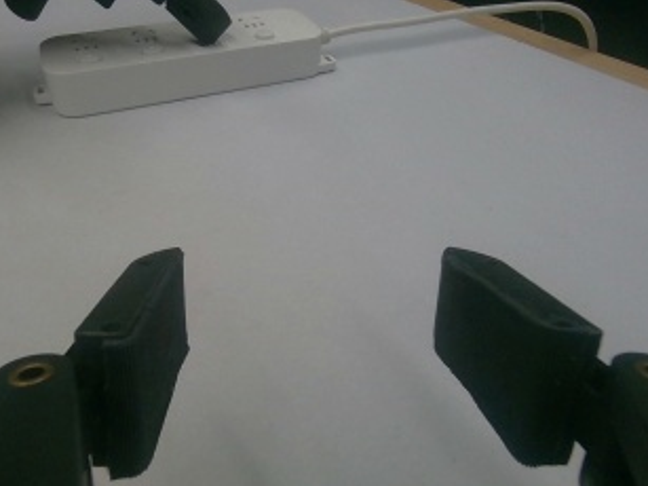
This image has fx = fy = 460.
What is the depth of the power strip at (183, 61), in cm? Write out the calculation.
Real size: about 19.3 cm
Edges: (45, 79), (319, 44)
Size in pixels = sqrt((319 - 45)^2 + (79 - 44)^2) = 276 px
Depth = focal length * real size / size in pixels = 460 * 19.3 / 276 = 32.2 cm
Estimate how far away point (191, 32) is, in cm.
31.6
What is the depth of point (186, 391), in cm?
17.3
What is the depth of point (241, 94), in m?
0.34
